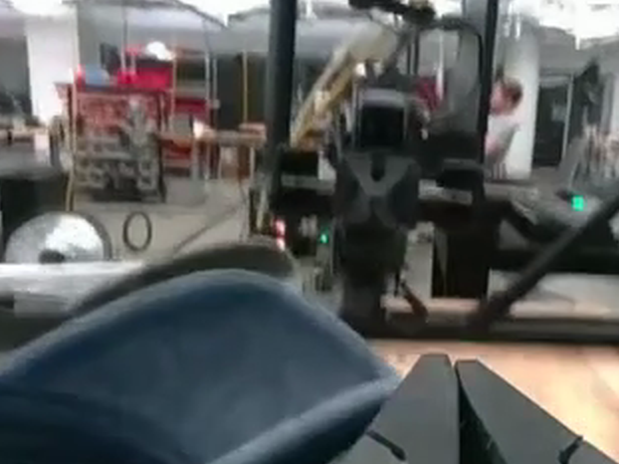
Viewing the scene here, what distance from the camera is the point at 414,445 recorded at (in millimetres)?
70

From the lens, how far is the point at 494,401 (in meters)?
0.08

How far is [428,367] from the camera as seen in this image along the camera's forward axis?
0.10 meters

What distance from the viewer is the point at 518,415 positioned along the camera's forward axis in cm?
7.8

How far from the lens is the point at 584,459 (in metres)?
0.07

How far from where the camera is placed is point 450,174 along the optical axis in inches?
25.31

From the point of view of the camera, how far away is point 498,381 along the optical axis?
9.0cm

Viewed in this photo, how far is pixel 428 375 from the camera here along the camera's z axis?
0.09 metres
